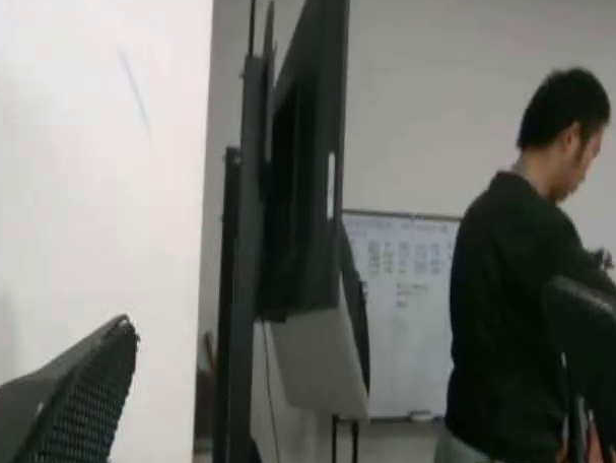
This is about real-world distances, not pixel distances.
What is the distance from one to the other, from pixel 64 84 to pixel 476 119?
3.04 m

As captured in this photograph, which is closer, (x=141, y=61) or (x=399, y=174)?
(x=141, y=61)

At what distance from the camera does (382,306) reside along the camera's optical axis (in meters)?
3.19

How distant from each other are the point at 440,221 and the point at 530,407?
2.01 meters

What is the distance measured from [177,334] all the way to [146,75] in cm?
33.9

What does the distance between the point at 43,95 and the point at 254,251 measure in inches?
16.48

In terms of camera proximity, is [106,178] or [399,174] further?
[399,174]

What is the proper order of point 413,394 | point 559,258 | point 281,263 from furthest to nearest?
1. point 413,394
2. point 559,258
3. point 281,263

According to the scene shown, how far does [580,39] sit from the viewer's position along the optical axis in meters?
3.61

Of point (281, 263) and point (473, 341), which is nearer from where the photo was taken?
point (281, 263)

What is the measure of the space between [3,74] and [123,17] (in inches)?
8.04

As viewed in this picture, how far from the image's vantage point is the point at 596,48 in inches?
142.67

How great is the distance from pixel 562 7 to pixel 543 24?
7.18 inches

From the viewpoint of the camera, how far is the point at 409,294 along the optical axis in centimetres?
320.5

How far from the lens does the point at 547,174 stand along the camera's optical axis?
4.614 ft

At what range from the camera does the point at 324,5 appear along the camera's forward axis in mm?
901

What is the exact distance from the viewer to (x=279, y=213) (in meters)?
1.03

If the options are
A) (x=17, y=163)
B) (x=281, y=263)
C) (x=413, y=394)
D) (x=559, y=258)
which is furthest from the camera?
(x=413, y=394)

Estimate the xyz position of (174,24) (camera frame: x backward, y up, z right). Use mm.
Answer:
(-884, 269, -235)

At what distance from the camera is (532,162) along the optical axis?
1.43m

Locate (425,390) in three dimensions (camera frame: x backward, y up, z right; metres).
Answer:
(-3.168, -0.777, 0.759)

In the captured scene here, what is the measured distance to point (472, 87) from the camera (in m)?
3.44

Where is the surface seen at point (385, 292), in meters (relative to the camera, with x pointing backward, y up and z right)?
(-3.204, -0.310, 0.499)
